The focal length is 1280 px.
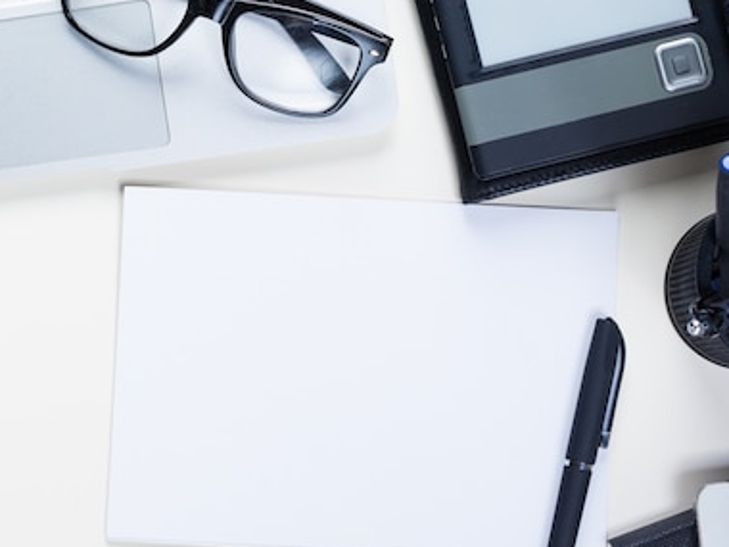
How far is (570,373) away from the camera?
29.4 inches

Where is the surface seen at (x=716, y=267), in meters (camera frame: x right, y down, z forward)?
(0.19, 0.00, 0.69)

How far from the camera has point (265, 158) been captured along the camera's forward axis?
0.74m

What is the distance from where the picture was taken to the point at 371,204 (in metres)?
0.74

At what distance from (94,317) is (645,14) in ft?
1.17

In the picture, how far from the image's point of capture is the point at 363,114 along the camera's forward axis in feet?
2.38

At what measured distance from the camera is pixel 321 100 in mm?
720

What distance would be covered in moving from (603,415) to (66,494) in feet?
1.02

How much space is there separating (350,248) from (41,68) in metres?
0.20

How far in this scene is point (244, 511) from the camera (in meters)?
0.73

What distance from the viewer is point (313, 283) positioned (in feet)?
2.43

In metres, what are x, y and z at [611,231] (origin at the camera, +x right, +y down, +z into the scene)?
(0.14, -0.02, 0.75)

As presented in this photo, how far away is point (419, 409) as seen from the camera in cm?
74

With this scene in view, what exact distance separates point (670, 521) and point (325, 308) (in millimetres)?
236

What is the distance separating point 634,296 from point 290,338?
0.67ft

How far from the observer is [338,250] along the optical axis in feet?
2.43

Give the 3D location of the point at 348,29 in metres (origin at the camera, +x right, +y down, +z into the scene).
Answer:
(-0.01, -0.13, 0.69)

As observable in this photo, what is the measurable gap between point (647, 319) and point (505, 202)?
4.3 inches
